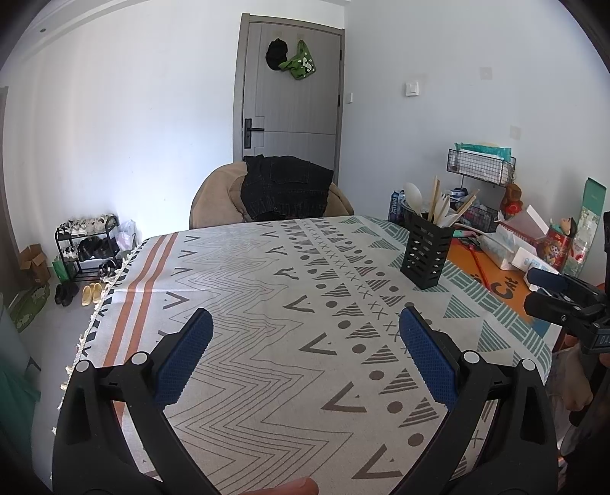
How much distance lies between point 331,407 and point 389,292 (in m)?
0.235

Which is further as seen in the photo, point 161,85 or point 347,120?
point 347,120

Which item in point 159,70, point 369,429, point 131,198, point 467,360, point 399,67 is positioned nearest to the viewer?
point 467,360

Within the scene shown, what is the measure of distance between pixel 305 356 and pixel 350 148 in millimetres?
1751

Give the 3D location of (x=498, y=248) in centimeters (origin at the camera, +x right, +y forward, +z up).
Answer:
(53.3, 48.3, -1.3)

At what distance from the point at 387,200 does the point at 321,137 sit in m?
0.820

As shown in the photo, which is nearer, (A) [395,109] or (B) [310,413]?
(B) [310,413]

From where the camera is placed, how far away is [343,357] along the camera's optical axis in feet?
0.851

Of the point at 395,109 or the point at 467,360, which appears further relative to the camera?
the point at 395,109

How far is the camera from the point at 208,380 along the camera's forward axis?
214 mm

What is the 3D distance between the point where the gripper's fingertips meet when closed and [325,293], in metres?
0.253

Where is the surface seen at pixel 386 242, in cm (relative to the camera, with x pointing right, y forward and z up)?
(20.2, 56.4, 0.3)

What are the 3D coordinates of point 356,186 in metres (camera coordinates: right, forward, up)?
(0.392, 1.738, 0.439)

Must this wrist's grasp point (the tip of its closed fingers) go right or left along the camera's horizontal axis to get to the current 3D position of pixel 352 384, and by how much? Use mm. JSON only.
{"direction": "right", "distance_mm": 53}

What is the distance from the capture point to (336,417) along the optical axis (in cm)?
18.5

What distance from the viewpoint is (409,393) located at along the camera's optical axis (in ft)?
0.668

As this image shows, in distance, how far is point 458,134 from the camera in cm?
82.3

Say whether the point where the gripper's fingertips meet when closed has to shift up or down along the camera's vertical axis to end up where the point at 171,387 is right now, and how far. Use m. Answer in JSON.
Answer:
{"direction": "down", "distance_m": 0.016}

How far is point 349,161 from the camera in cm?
178.3

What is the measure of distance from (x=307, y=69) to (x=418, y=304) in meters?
1.816

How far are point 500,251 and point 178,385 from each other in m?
0.709

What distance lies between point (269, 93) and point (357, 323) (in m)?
1.764

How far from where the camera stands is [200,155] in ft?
5.066

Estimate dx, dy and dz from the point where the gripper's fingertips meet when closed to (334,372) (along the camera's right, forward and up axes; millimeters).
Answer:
(34, 107, -112)

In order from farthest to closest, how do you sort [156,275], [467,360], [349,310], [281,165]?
1. [281,165]
2. [156,275]
3. [349,310]
4. [467,360]

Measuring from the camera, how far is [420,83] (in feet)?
3.070

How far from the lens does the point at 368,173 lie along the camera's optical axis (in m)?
1.563
